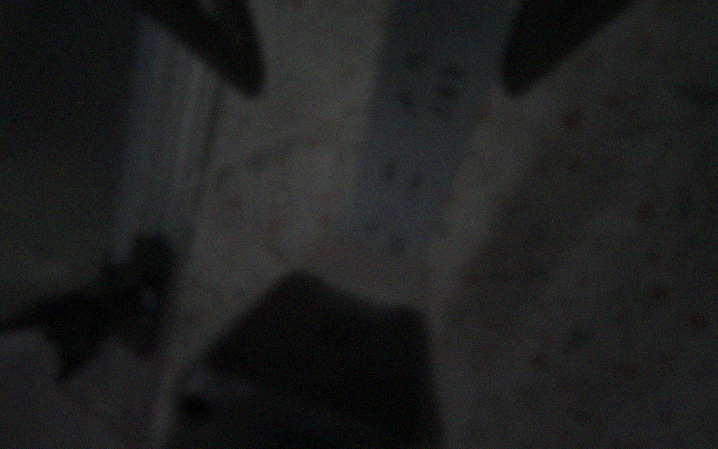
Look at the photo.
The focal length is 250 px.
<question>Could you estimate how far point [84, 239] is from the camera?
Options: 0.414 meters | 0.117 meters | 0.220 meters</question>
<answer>0.414 meters</answer>
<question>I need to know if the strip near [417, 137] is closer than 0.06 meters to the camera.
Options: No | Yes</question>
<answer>No</answer>
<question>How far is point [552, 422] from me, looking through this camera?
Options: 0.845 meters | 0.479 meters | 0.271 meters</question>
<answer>0.271 meters</answer>
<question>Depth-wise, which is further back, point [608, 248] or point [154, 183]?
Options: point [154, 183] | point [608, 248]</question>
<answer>point [154, 183]</answer>
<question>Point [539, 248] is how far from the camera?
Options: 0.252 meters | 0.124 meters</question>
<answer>0.252 meters</answer>
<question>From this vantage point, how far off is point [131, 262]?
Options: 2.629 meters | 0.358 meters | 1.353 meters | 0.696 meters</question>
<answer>0.358 meters</answer>
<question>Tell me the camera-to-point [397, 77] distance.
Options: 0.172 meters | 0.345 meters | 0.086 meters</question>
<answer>0.086 meters</answer>
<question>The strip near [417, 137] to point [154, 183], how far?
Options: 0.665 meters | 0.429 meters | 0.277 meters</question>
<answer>0.429 meters</answer>
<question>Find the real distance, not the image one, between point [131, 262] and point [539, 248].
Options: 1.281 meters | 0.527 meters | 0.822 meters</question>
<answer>0.527 meters</answer>
